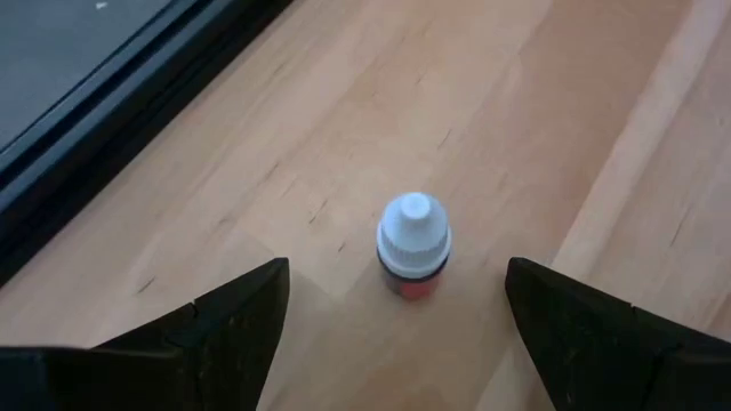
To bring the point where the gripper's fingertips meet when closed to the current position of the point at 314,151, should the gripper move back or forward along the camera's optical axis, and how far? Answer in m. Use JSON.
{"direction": "forward", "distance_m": 0.022}

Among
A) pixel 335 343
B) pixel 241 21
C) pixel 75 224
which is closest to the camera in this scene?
pixel 335 343

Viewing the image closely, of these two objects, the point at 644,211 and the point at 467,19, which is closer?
the point at 644,211

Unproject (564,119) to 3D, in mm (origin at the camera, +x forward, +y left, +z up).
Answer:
(130, -69, 32)

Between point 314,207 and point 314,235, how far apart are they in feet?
0.033

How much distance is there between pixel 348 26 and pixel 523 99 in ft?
0.252

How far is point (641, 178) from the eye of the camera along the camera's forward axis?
0.393 ft

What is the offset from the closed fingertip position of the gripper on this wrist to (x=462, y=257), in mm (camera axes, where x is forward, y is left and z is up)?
(4, -18, 4)

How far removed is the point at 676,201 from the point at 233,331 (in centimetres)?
13.4

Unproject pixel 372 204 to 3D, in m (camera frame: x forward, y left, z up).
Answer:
(0.123, -0.001, 0.002)

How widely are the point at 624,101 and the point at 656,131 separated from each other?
0.015 metres

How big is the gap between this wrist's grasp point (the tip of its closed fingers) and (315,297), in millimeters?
27

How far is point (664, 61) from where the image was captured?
13.7 cm

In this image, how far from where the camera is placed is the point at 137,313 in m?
0.114

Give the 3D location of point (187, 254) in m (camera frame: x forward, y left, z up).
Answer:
(0.121, 0.059, -0.015)

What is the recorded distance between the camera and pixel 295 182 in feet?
0.420

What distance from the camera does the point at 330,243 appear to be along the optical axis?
0.119 meters

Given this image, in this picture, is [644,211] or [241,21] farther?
[241,21]

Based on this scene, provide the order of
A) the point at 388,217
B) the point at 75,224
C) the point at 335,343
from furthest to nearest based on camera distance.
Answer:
the point at 75,224, the point at 335,343, the point at 388,217

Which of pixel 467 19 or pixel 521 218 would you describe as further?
pixel 467 19

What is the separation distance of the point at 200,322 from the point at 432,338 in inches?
2.55

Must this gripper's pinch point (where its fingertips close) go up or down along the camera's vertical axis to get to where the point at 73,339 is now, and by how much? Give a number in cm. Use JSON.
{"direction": "down", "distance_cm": 2.1}

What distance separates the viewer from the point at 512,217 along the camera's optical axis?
0.118m

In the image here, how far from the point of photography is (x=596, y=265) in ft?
0.361

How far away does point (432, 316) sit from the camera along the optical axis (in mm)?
108

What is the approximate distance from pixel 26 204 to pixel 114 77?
5.3 centimetres

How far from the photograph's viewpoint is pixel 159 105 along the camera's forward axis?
0.138 m
